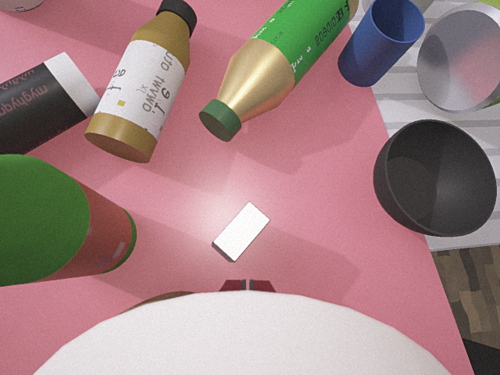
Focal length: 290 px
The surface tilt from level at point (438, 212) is 52 deg.
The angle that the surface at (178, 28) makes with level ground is 40 deg.
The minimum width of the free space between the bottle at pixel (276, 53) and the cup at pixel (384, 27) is 0.009 m.
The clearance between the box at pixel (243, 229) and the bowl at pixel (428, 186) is 0.089 m.
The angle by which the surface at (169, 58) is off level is 39 deg.
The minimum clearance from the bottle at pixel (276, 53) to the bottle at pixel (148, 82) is 0.022 m.
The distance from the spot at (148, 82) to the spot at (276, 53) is 0.091 m.
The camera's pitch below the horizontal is 74 deg.
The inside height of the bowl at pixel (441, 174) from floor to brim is 0.038 m.
